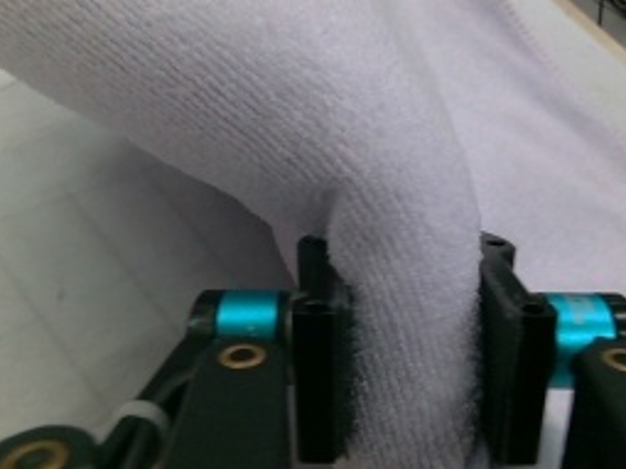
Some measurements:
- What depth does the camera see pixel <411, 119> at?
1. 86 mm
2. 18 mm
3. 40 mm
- 1
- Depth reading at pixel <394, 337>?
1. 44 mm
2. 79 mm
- 2
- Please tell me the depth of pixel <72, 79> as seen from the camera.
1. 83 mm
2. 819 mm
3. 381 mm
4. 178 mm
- 1
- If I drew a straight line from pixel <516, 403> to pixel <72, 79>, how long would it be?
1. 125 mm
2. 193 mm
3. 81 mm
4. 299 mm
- 3
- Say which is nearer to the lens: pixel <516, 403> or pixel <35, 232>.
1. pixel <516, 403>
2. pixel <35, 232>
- 1
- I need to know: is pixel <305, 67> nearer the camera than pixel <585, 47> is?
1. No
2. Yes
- 2
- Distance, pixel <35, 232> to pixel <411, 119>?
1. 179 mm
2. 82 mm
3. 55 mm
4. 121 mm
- 2
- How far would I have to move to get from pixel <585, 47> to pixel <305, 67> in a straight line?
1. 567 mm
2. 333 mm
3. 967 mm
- 2
